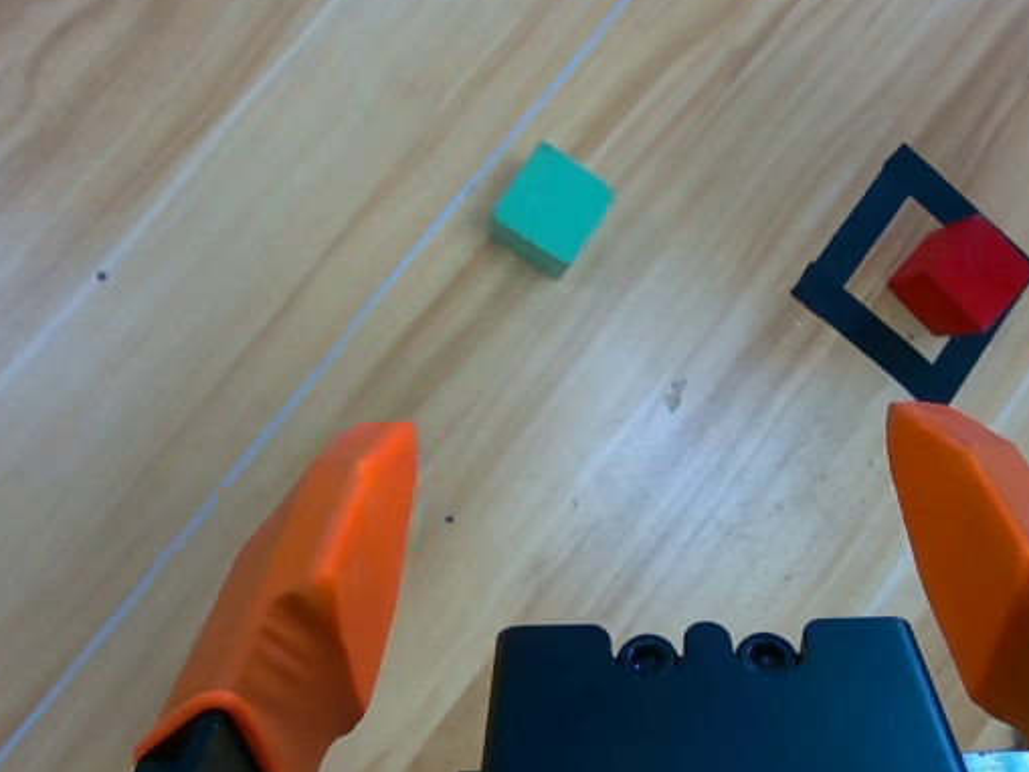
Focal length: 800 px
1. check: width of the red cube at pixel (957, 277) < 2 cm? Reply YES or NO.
NO
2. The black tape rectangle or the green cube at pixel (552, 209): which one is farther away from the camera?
black tape rectangle
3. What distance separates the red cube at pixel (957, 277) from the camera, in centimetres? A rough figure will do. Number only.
37
